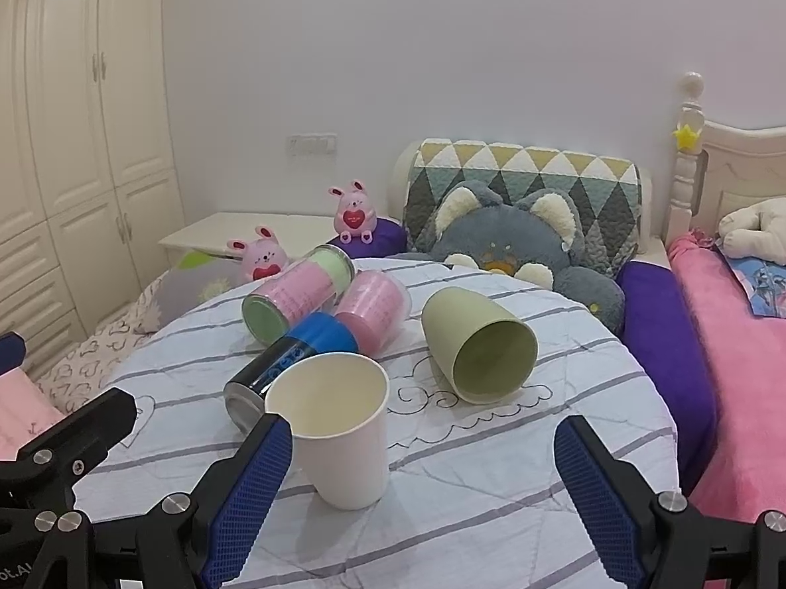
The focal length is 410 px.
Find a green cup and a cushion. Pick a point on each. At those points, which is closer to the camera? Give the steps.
Green cup: at (482, 350), depth ≈ 37.1 cm
Cushion: at (603, 188), depth ≈ 97.7 cm
Comparison: 37.1 < 97.7
Closer to the camera: green cup
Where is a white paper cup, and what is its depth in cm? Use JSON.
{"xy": [331, 397], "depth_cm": 25.5}
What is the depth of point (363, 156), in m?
1.385
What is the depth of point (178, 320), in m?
0.457
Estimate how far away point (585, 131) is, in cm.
105.7
